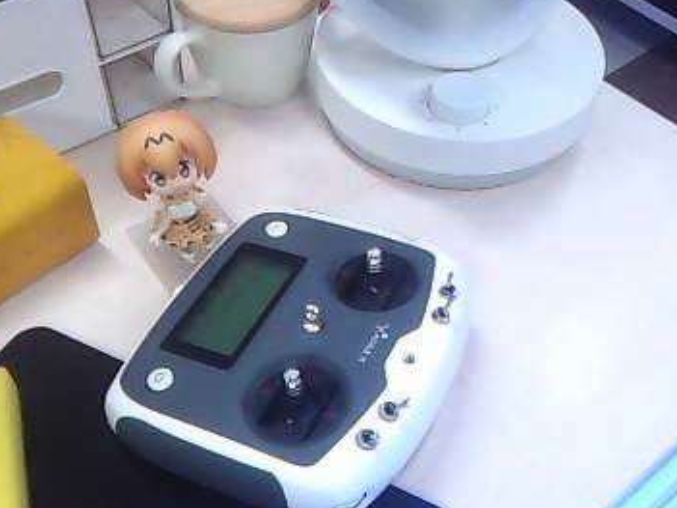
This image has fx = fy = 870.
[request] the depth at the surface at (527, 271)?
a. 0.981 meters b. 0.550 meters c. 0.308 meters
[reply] b.
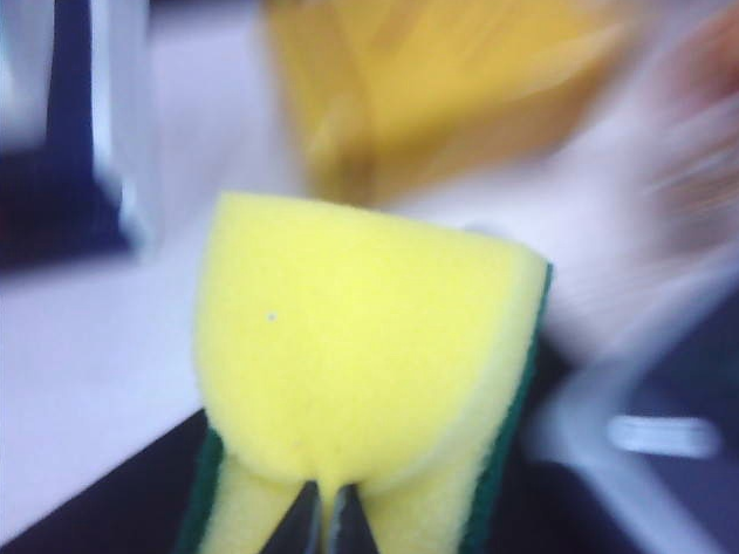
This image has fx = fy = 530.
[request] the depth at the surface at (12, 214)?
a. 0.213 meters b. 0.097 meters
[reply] a.
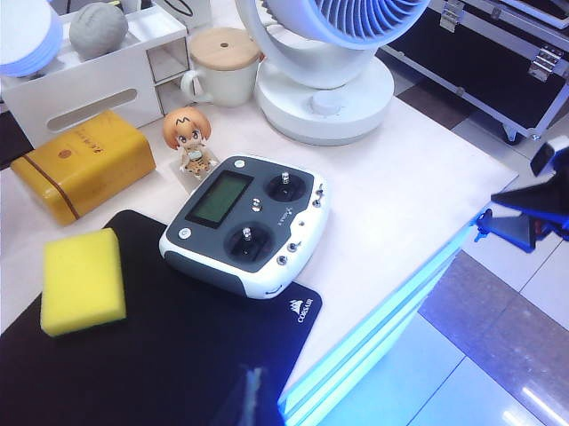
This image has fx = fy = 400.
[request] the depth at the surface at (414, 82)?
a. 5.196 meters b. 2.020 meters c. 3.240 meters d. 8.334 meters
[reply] b.
